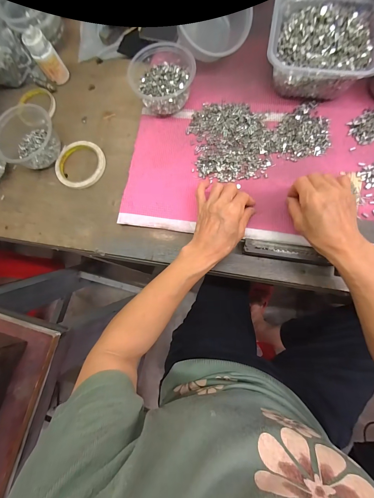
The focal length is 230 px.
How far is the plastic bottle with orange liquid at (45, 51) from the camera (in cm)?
46.7
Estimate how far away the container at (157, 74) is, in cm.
42.5
